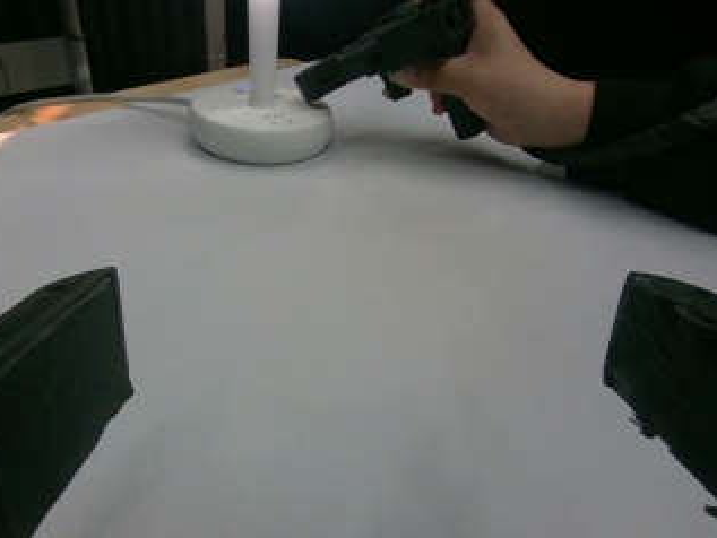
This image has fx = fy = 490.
(1) Would you say point (695, 231) or point (401, 380) is farther from the camera? Reply in plain English.
Solution: Point (695, 231) is further.
(2) Along the viewing direction, how far away is point (41, 464)? Reply in plain English.
Solution: 64 millimetres.
(3) Report the depth value at point (659, 423). Reply in plain English.
Solution: It's roughly 84 millimetres from the lens.
(4) Under 200 millimetres from the camera, point (3, 265)? Yes or no?
Solution: no
